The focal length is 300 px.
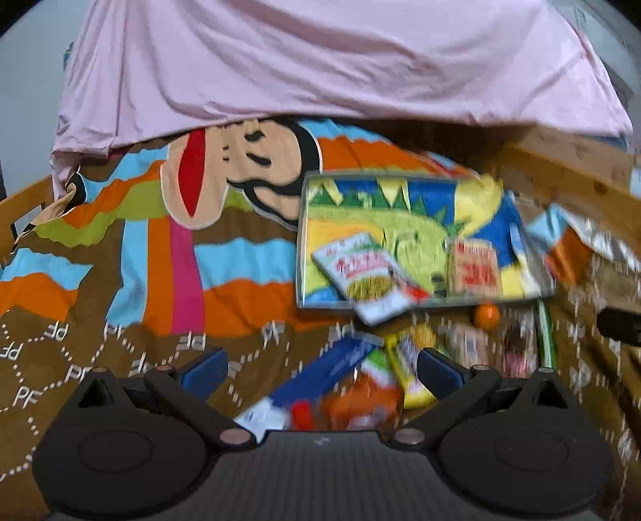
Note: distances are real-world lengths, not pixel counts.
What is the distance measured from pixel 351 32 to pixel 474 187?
15.94 inches

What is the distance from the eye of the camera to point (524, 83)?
0.442 m

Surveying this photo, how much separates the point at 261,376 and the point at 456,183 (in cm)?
45.1

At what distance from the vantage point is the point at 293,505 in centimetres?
4.0

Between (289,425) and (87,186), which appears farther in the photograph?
(87,186)

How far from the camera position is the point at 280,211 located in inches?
17.36

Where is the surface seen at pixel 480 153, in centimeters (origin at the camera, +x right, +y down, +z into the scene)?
(41.9, -33.3, 66.1)

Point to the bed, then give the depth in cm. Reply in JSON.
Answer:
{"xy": [120, 329], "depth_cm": 26.9}

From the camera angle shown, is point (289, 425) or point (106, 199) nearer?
point (289, 425)

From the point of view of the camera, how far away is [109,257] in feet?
1.148

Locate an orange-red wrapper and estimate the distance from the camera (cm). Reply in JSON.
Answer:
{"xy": [361, 405], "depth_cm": 23.4}

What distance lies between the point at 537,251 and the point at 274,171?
450 mm

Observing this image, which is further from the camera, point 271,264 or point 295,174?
point 295,174

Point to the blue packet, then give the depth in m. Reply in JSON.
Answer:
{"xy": [337, 361], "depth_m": 0.291}

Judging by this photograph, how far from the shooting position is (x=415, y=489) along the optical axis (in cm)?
4.2

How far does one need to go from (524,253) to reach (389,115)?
38.0 centimetres

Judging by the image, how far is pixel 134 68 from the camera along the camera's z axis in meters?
0.514

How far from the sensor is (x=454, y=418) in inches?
2.54

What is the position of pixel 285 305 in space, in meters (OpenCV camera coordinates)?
(-0.046, 0.033, 0.361)

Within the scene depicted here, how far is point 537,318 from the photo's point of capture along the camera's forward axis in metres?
0.309
